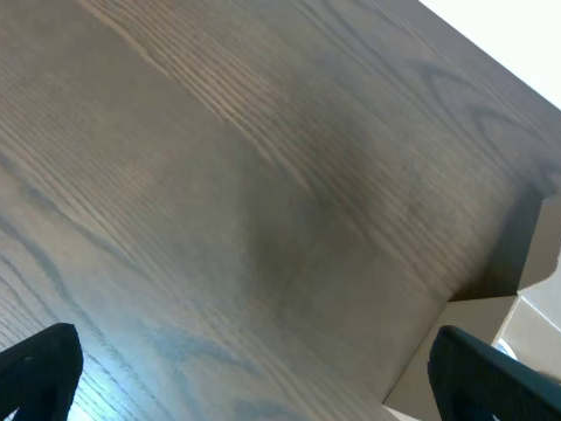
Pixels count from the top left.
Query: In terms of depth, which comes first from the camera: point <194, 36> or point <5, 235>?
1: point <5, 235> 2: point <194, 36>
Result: 1
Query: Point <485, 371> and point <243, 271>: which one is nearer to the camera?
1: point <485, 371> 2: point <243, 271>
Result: 1
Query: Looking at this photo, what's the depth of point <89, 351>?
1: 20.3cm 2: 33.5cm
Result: 2
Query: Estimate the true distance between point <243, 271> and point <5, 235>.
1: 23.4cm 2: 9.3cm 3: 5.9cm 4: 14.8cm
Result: 1
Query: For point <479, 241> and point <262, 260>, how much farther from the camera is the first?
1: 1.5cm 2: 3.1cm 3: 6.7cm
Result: 3
